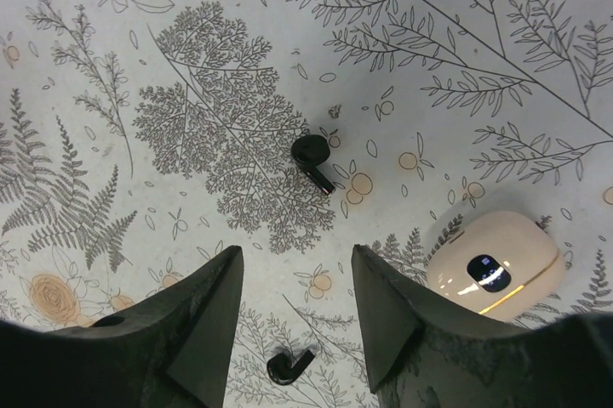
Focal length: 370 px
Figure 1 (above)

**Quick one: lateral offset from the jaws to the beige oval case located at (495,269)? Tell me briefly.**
Just about 3.3 inches to the right.

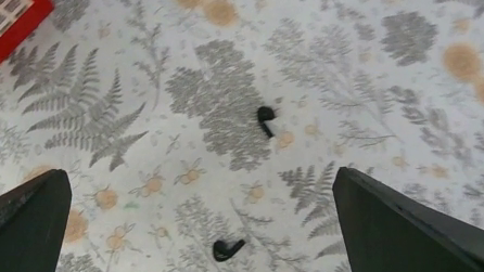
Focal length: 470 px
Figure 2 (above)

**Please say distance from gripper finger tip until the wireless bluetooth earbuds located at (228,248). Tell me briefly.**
About 11.2 inches.

